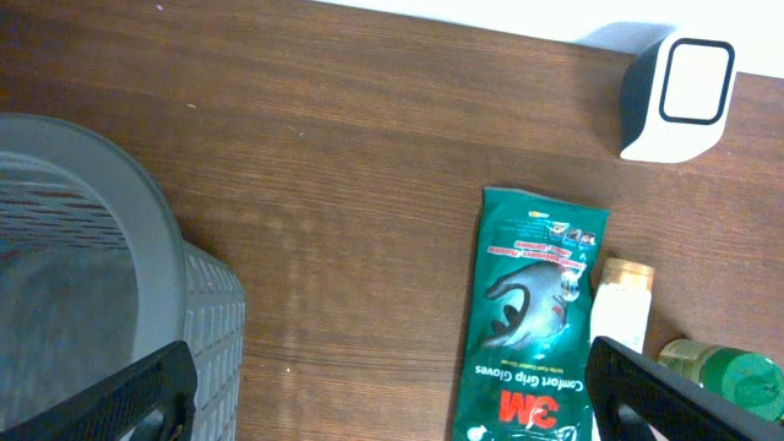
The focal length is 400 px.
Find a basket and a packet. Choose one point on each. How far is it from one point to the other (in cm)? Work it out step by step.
Basket: at (113, 289), depth ~ 39.6 cm
Packet: at (523, 402), depth ~ 40.4 cm
Offset across the image ~ 43.1 cm
Depth offset = 40.4 - 39.6 = 0.8 cm
Distance = sqrt(offset across the image**2 + depth offset**2) = sqrt(43.1**2 + 0.8**2) = 43.1 cm
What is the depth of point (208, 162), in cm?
44.0
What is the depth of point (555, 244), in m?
0.43
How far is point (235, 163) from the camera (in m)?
0.44
